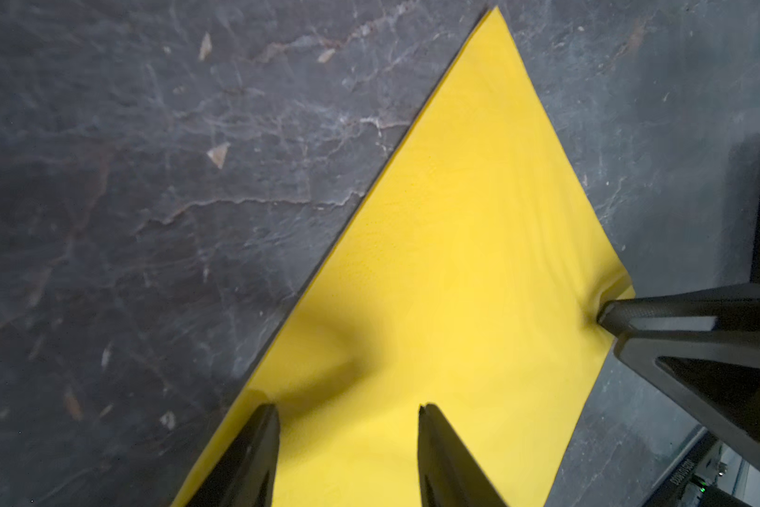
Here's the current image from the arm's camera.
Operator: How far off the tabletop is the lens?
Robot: It's 9.1 centimetres up.
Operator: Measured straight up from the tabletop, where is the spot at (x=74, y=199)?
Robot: It's 0.0 centimetres up.
